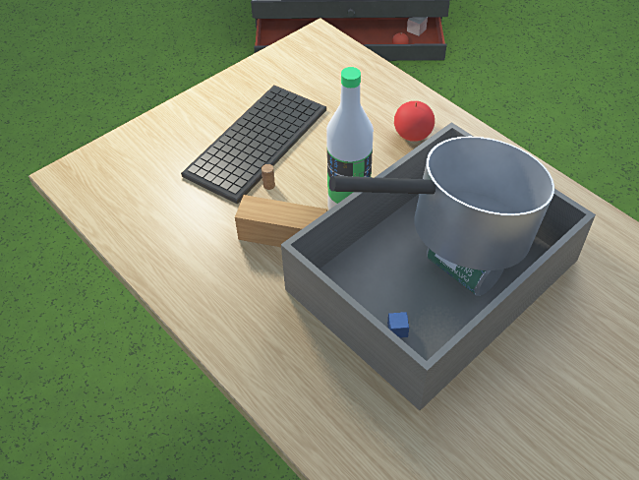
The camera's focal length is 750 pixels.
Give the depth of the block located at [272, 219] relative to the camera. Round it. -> 1.3 metres
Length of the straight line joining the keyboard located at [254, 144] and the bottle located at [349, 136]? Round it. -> 0.3 metres
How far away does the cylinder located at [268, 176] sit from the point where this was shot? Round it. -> 1.4 metres
